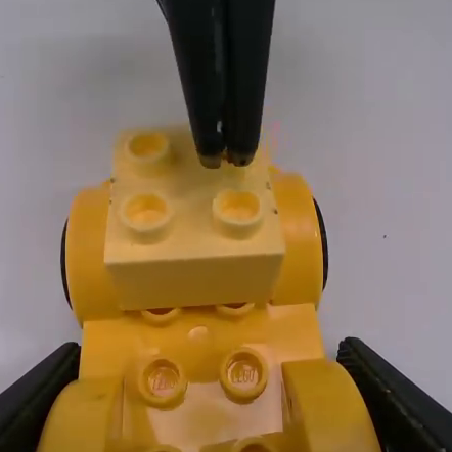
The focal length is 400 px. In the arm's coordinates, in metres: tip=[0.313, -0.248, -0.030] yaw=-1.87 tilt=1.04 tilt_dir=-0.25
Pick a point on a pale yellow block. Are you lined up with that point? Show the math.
Pale yellow block: pixel (193, 275)
Where the gripper would land if it went straight down: (211, 363)
Gap right in the picture ≈ -0.001 m
Gap up in the picture ≈ 0.008 m
Picture right, in the arm's axes = (cos(yaw), sin(yaw)) = (cos(-1.87), sin(-1.87)) = (-0.295, -0.956)
Picture up, in the arm's axes = (-sin(yaw), cos(yaw)) = (0.956, -0.295)
Move = gap right × picture right + gap up × picture up = -0.001 × (-0.295, -0.956) + 0.008 × (0.956, -0.295) = (0.008, -0.001) m
Target = tip + move = (0.313, -0.248) + (0.008, -0.001) = (0.321, -0.249) m
Length of the move = √(0.008² + (-0.001)²) = 0.008 m
Lined up (within 0.02 m)? 0.008 < 0.02, so yes
